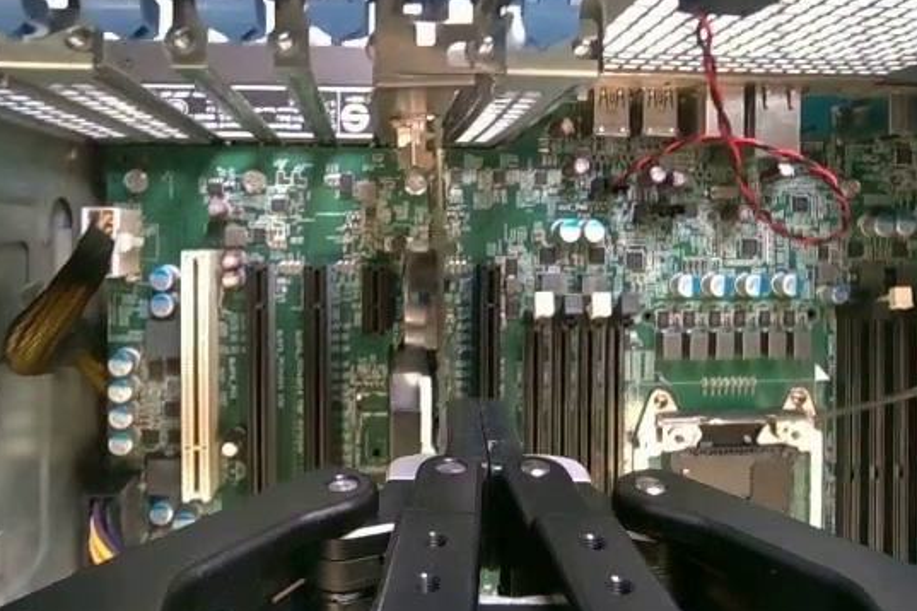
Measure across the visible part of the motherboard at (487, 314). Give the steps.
Real size ≈ 29.4 cm
Edges: (110, 314), (909, 314)
Apparent size = 909 - 110 = 799 px
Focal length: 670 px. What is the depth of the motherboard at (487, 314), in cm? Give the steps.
Depth = focal length · real size / apparent size = 670 · 29.4 / 799 = 24.7 cm
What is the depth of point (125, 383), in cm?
23.1
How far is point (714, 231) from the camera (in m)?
0.26
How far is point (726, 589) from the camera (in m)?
0.09
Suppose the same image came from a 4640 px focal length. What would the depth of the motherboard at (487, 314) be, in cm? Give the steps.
Depth = focal length · real size / apparent size = 4640 · 29.4 / 799 = 170.7 cm
